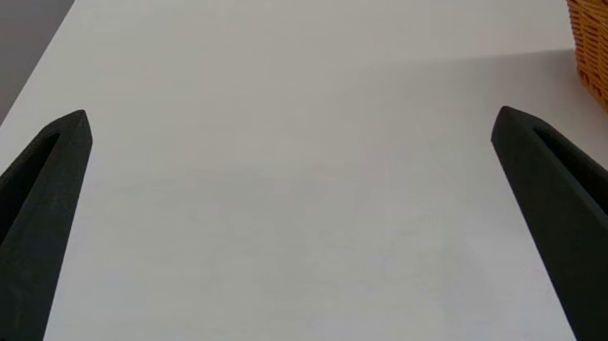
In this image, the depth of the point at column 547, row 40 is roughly 520 millimetres.
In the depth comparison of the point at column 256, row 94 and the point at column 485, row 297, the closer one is the point at column 485, row 297.
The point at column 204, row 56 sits 513 millimetres from the camera.
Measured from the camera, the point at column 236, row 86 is 475 millimetres away.
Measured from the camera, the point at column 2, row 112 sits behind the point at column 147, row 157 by 381 millimetres.
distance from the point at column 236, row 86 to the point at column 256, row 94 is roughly 22 millimetres
